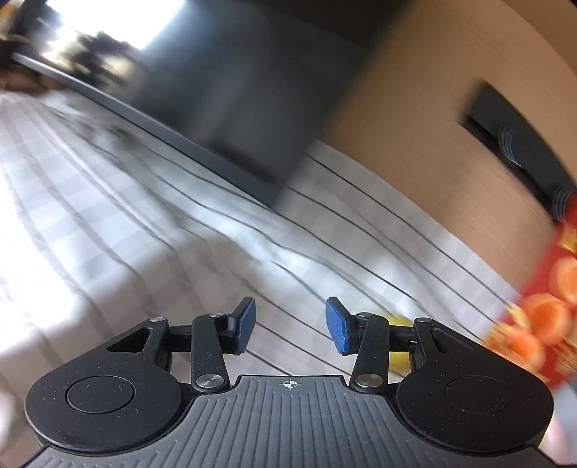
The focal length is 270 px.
Pick the nearer of the point at (179, 81) and the point at (418, 300). Tell me briefly.
=> Pretty sure it's the point at (179, 81).
The point at (71, 315) is how far from the camera? Give it in cm. Tell me briefly.
=> Roughly 11.1 cm.
Is the distance from the camera to the point at (393, 439) greater than the distance to the point at (296, 116)?
=> No.
Check whether the distance from the camera to the point at (265, 299) exceeds 10 cm.
=> Yes.
What's the 3D distance the point at (296, 116) to the point at (265, 299)? Give it in cm. Tell me briefly.
=> ~18.3 cm
How far off is the point at (393, 439) from the point at (179, 81)? Give it in cm. Tell me briefly.
=> They're about 31.5 cm apart.
